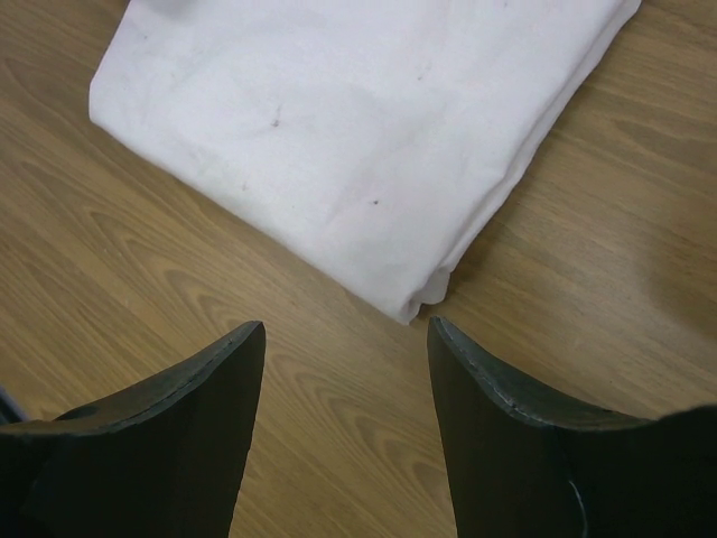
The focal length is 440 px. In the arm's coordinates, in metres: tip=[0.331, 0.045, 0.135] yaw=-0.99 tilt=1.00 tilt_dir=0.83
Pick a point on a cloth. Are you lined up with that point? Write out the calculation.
Cloth: pixel (366, 129)
Where the gripper would land, going straight down: (410, 320)
Offset right in the picture ~ -0.018 m
Offset up in the picture ~ 0.100 m
Picture right, in the arm's axes = (cos(yaw), sin(yaw)) = (cos(-0.99), sin(-0.99)) = (0.549, -0.836)
Picture up, in the arm's axes = (-sin(yaw), cos(yaw)) = (0.836, 0.549)
Move = offset right * picture right + offset up * picture up = -0.018 * (0.549, -0.836) + 0.100 * (0.836, 0.549) = (0.074, 0.070) m
Target = tip + move = (0.331, 0.045) + (0.074, 0.070) = (0.405, 0.115) m
Distance to move = sqrt(0.074**2 + 0.070**2) = 0.102 m
Lined up (within 0.02 m)? 0.102 >= 0.02, so no
